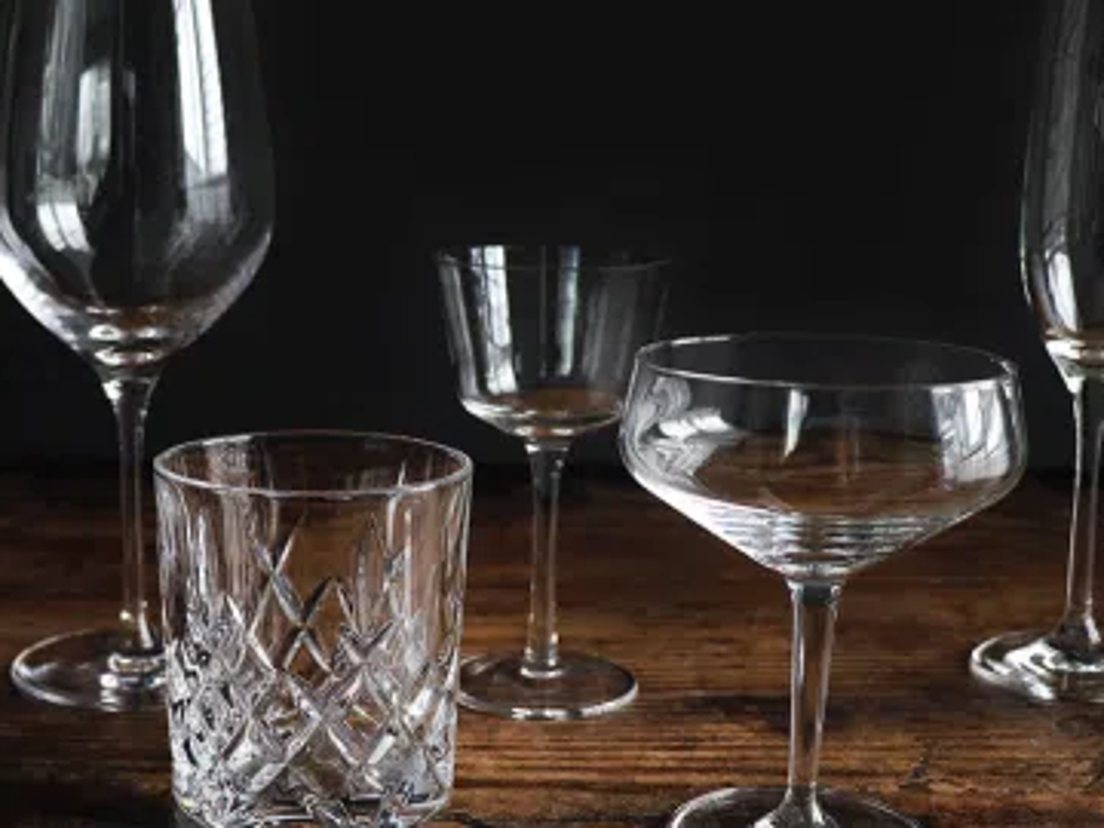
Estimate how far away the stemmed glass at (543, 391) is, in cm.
109.1
